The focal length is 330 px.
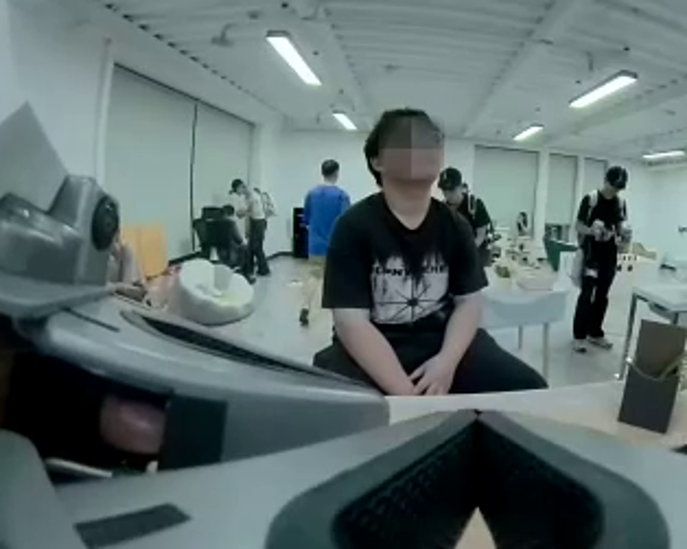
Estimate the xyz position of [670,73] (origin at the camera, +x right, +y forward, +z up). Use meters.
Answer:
(3.078, 1.813, 2.089)

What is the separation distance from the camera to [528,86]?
3.078 metres

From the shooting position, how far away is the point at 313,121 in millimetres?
5085

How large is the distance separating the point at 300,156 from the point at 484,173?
2878mm

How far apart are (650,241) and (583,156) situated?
75.04 inches

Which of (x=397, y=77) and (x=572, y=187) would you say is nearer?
(x=397, y=77)

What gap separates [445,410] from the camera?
506 mm

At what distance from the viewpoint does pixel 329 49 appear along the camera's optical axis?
301.0 cm

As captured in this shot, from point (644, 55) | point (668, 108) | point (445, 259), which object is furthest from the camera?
point (668, 108)

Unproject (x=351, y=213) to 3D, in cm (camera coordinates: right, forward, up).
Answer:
(1.7, 92.1, 16.6)

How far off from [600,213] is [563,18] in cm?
154.4

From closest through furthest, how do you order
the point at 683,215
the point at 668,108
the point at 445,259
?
1. the point at 445,259
2. the point at 668,108
3. the point at 683,215

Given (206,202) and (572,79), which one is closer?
(572,79)

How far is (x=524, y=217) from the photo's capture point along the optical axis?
4.247 m

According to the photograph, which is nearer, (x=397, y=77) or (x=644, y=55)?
(x=644, y=55)

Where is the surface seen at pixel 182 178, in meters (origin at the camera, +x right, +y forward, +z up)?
(-2.061, 4.230, 1.130)

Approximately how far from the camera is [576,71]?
2437mm

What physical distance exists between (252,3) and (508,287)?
115.12 inches

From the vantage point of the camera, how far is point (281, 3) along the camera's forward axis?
90.10 inches

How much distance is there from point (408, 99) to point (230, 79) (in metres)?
2.389

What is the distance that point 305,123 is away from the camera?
514.3 centimetres

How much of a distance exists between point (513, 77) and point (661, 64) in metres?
1.574

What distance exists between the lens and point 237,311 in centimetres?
354.7
